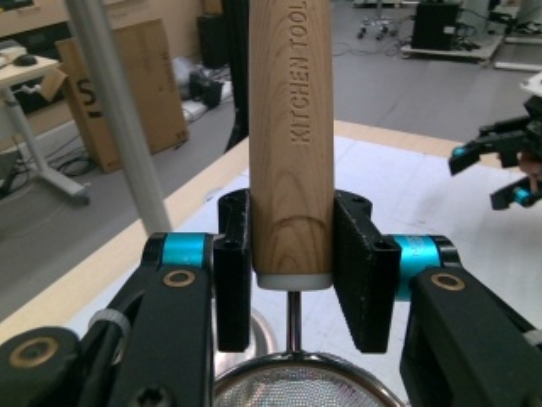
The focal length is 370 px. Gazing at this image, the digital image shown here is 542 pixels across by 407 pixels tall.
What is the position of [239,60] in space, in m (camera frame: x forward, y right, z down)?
(1.403, -0.121, -0.548)

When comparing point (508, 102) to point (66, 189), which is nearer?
point (66, 189)

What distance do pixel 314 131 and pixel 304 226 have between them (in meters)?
0.022

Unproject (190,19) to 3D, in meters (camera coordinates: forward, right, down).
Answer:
(3.001, -0.667, -1.519)

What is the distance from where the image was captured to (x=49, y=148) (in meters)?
2.211

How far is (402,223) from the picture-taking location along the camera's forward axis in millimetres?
506

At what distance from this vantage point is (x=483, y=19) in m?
3.101

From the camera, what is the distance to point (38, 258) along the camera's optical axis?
142.9cm

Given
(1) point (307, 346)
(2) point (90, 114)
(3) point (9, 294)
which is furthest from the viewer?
(2) point (90, 114)

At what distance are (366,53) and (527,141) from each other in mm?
3178

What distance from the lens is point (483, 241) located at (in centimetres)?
47.2

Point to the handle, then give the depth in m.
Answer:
(290, 143), 0.085 m

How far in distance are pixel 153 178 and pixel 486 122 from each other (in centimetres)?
231.3

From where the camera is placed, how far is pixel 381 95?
2.505 meters

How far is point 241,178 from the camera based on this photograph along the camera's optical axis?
2.023 feet

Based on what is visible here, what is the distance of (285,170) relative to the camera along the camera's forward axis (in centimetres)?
8.5

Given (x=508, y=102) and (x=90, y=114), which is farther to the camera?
(x=508, y=102)

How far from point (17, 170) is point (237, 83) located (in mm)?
1392
